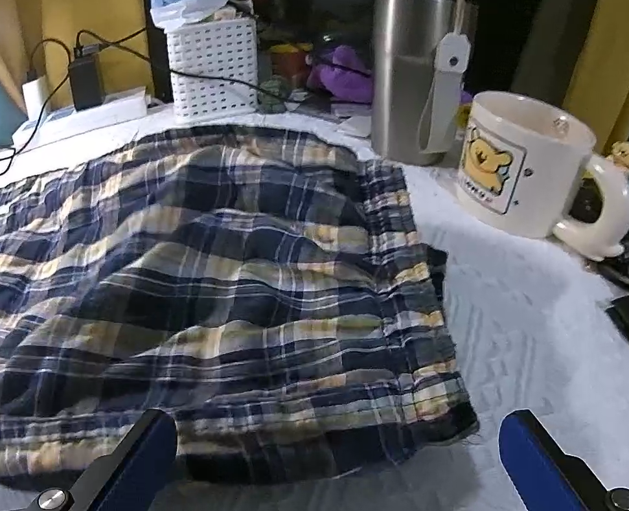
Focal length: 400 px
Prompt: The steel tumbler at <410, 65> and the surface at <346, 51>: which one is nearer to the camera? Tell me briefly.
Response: The steel tumbler at <410, 65> is nearer the lens.

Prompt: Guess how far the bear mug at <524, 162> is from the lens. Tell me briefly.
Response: Its depth is about 0.232 m.

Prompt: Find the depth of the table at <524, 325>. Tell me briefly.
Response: About 0.199 m from the camera.

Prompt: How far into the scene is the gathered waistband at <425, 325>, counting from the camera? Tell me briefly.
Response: Somewhere near 0.150 m.

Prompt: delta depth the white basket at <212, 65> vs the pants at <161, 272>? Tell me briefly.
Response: I'd say 0.213 m.

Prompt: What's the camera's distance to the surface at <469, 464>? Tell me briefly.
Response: About 0.142 m from the camera.

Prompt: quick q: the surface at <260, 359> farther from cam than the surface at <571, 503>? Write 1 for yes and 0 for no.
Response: 1

